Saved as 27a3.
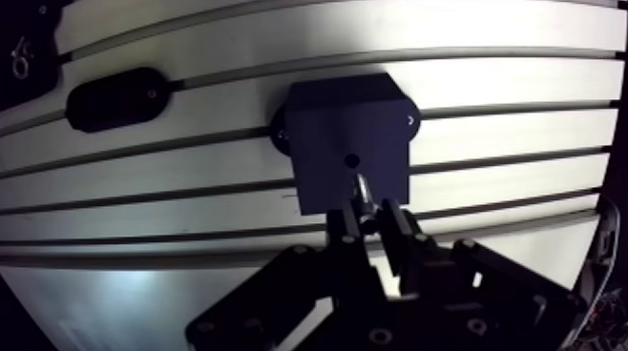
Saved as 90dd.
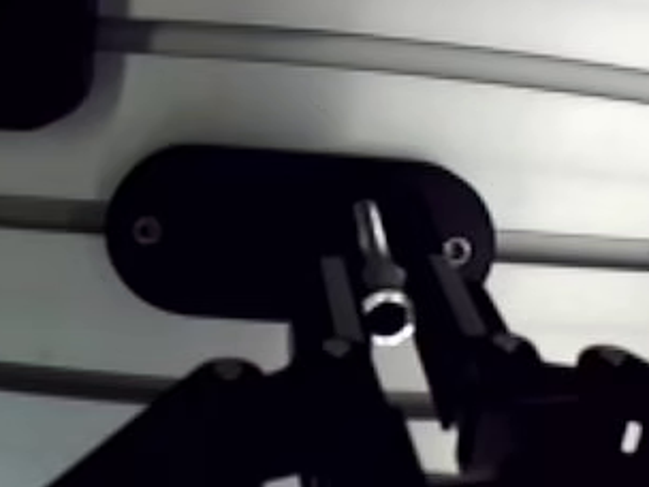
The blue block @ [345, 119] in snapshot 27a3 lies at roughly 22 centimetres from the camera.
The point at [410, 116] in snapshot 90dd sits 22 centimetres from the camera.
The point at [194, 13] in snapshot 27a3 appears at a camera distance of 25 centimetres.
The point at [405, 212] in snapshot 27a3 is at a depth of 16 centimetres.
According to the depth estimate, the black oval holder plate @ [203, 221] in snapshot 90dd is 21 centimetres from the camera.
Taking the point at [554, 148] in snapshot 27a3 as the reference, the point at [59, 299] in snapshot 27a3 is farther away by 10 centimetres.
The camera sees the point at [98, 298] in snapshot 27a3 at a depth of 39 centimetres.
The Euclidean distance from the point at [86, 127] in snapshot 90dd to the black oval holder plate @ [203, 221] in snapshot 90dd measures 4 centimetres.
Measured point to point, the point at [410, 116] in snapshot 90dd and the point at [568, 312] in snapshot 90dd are 8 centimetres apart.
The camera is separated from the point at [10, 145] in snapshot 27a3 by 30 centimetres.
